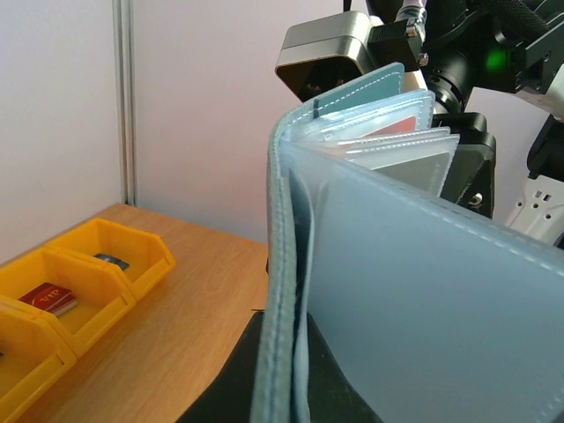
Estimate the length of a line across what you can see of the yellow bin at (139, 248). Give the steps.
True size ≈ 18.7 cm
Edge pixels: (78, 226), (164, 277)
Size in the image = √((164 − 78)² + (277 − 226)²) = 100 px
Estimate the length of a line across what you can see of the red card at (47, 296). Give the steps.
True size ≈ 7.4 cm
Edge pixels: (31, 290), (73, 306)
Size in the image = √((73 − 31)² + (306 − 290)²) = 45 px
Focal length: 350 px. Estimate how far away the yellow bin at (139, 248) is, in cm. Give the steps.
Depth = focal length × true size ÷ size in the image = 350 × 18.7 ÷ 100 = 65.5 cm
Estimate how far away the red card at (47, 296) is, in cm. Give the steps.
Depth = focal length × true size ÷ size in the image = 350 × 7.4 ÷ 45 = 57.6 cm
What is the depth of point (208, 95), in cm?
77.0
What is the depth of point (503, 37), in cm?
22.2
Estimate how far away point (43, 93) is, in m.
0.622
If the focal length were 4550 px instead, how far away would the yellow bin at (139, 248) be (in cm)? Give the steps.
Depth = focal length × true size ÷ size in the image = 4550 × 18.7 ÷ 100 = 850.9 cm
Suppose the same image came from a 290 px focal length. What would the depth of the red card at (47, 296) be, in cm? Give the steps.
Depth = focal length × true size ÷ size in the image = 290 × 7.4 ÷ 45 = 47.7 cm
